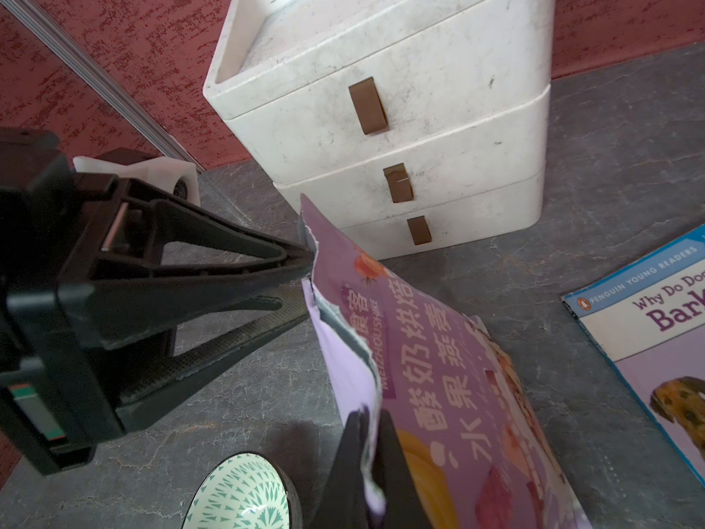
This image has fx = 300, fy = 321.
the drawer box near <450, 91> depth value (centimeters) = 22
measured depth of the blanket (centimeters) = Not visible.
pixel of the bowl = <240, 498>
